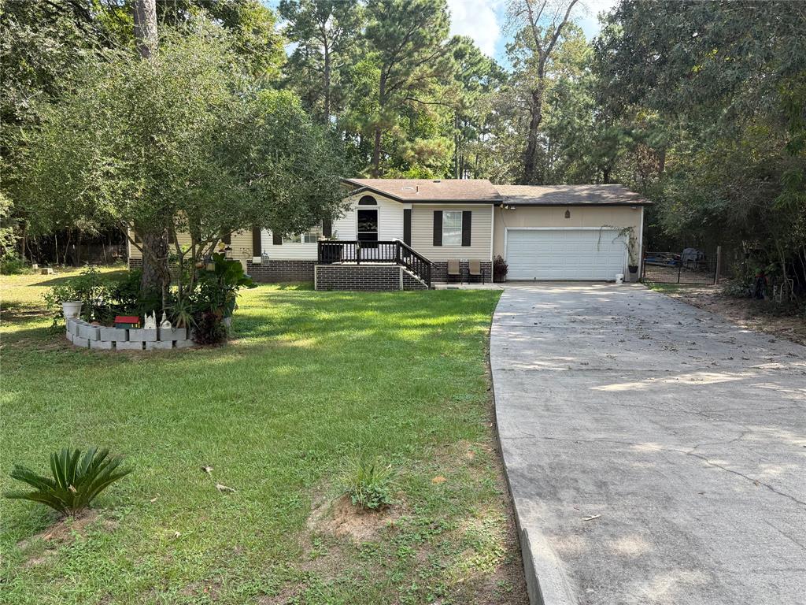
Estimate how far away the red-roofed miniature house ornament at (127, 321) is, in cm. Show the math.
Opposite edges: (113, 321), (140, 322)
Real span ≈ 36.3 cm
Span in pixels = sqrt((140 - 113)^2 + (322 - 321)^2) = 27 px
Focal length ≈ 540 px
Distance from the camera = focal length * real span / span in pixels = 540 * 36.3 / 27 = 726.0 cm
